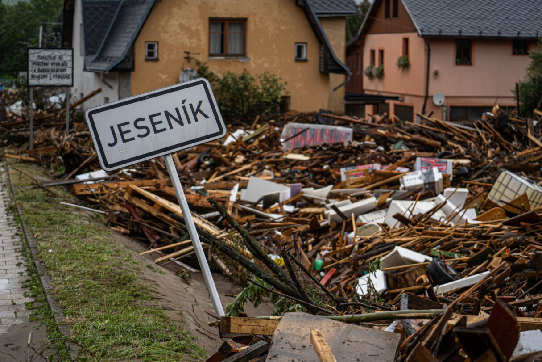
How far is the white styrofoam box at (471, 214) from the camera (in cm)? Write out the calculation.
Opposite edges: (464, 214), (476, 214)
Real size ≈ 21.1 cm
Size in the image = 476 − 464 = 12 px
Focal length ≈ 560 px
Depth = focal length × real size / size in the image = 560 × 21.1 / 12 = 984.7 cm
